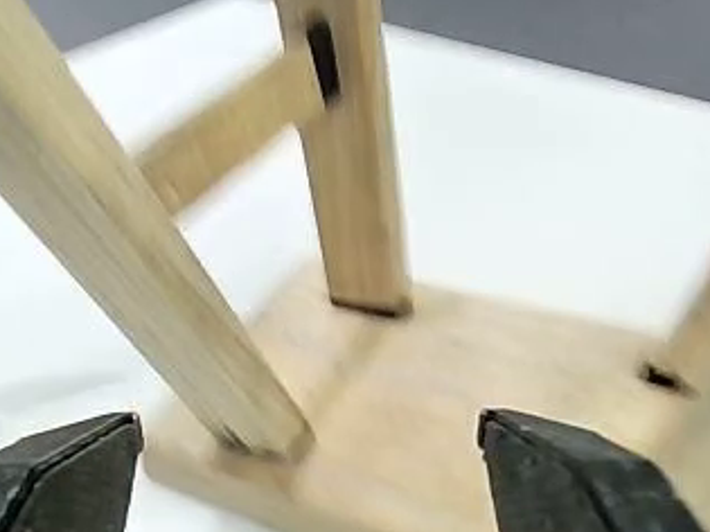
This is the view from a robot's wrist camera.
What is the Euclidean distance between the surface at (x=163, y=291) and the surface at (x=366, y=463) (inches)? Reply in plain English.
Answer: I'd say 4.2 inches.
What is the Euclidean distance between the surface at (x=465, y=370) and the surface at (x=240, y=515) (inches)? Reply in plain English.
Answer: I'd say 4.3 inches.
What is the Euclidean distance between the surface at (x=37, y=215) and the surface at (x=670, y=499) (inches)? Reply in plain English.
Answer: I'd say 5.8 inches.
